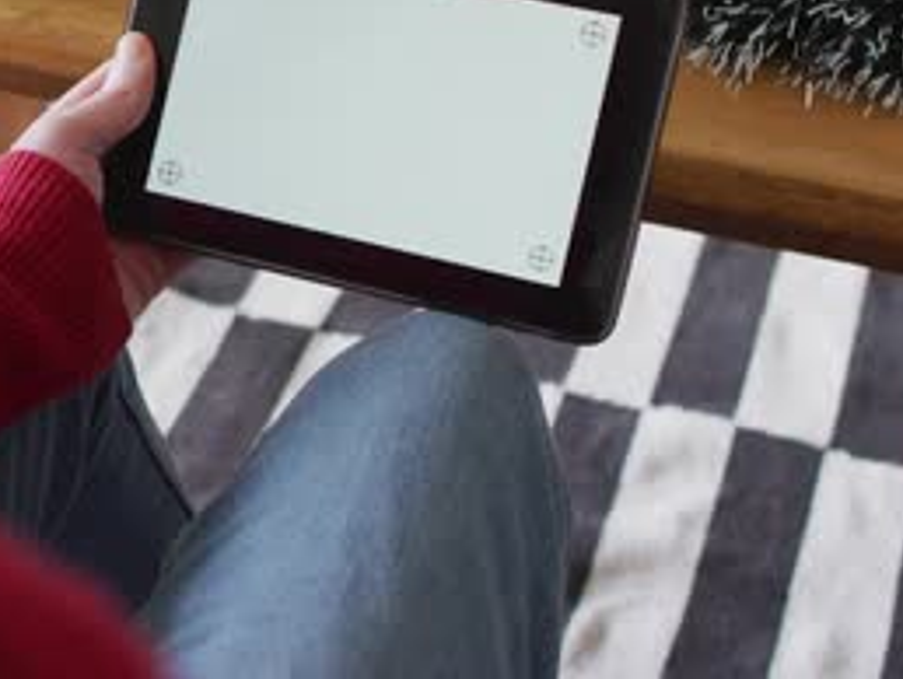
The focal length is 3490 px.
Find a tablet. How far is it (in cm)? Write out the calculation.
Position in the image: (400, 106)
Opposite edges: (134, 22), (645, 169)
Apparent size = √((645 − 134)² + (169 − 22)²) = 532 px
Physical size ≈ 21.6 cm
Depth = focal length × physical size ÷ apparent size = 3490 × 21.6 ÷ 532 = 141.7 cm
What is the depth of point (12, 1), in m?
1.524
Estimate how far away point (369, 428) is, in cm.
135.9
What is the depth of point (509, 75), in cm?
140.1
